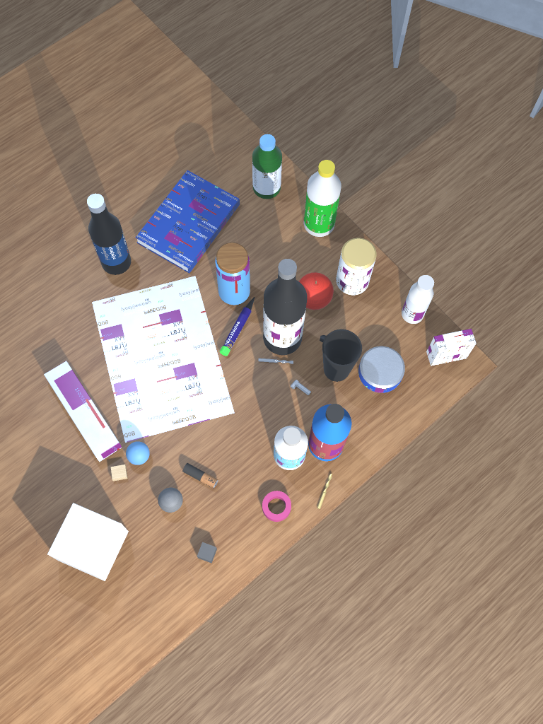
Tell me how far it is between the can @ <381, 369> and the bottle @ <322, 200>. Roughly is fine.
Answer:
1 foot
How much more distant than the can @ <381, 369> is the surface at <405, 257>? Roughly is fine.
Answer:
3 feet
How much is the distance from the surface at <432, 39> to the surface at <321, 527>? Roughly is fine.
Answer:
5 feet
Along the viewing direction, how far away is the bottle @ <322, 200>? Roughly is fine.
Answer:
5 feet
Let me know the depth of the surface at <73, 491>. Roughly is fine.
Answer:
5 feet
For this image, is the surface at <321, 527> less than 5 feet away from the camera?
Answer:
nope
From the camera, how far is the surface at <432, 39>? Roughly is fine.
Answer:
9 feet
